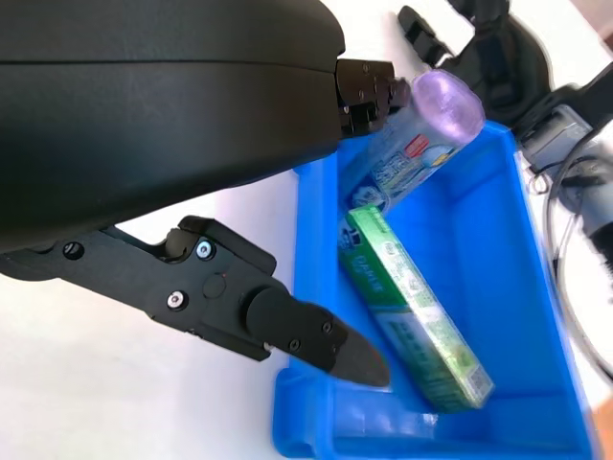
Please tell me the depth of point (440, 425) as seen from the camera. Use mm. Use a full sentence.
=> The estimated depth of point (440, 425) from the camera is 270 millimeters.
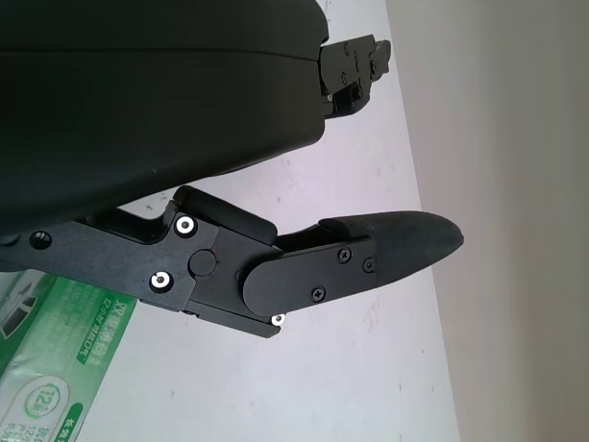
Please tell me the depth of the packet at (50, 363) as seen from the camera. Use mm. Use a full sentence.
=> The estimated depth of the packet at (50, 363) from the camera is 85 millimeters.
